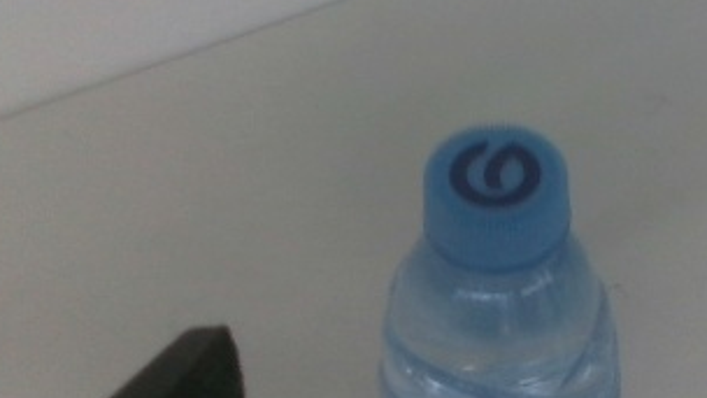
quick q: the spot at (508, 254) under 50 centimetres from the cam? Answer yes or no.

Yes

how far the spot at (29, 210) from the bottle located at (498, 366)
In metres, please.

Roughly 0.292 metres

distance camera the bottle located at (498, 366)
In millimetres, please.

Roughly 230 millimetres

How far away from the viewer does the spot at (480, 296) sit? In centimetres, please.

Roughly 22.3 centimetres

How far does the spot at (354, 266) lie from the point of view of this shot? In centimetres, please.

Roughly 42.5 centimetres

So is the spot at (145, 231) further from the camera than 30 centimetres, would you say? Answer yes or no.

Yes

